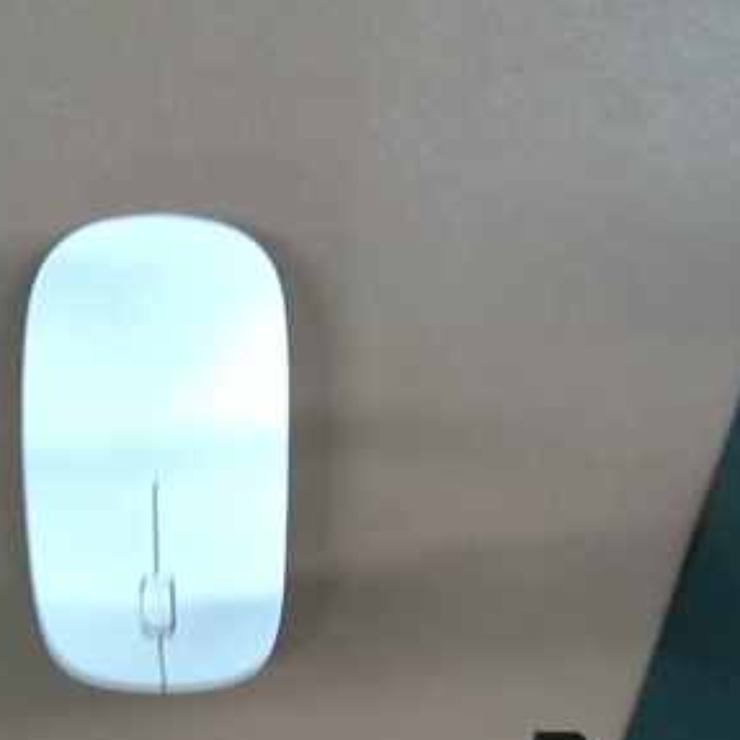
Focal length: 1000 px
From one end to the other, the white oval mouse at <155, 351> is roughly 0.11 m.
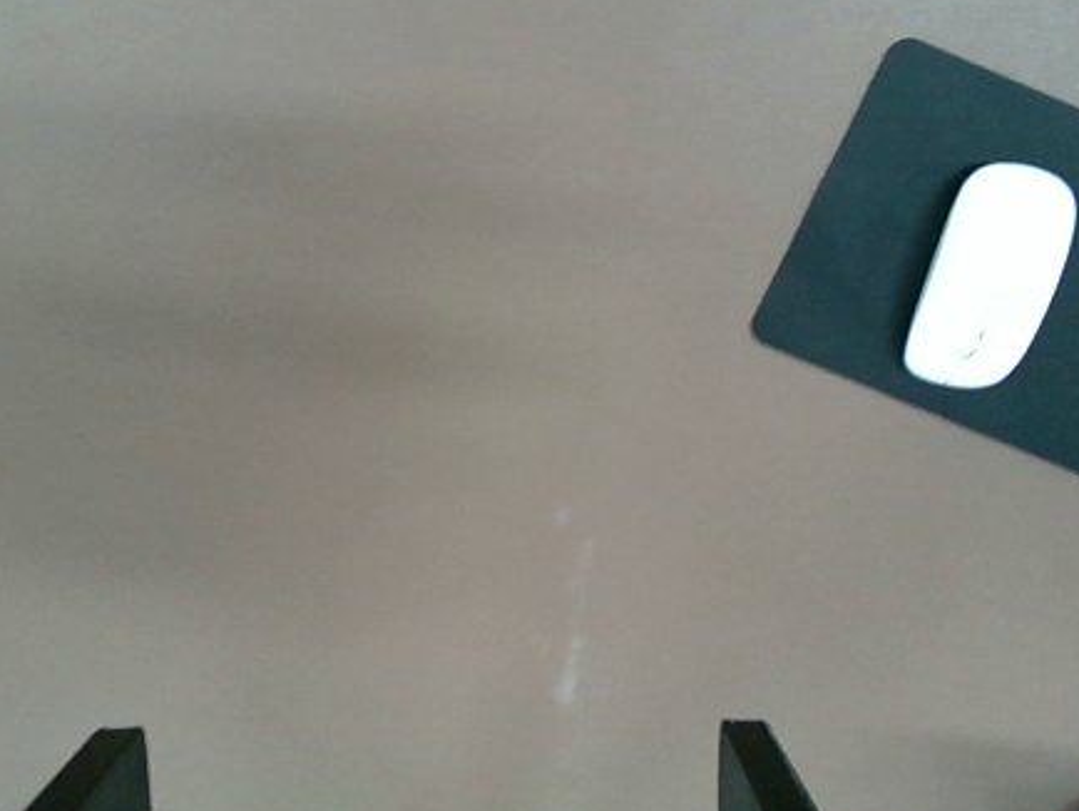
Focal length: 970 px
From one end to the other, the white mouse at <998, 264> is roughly 0.11 m.
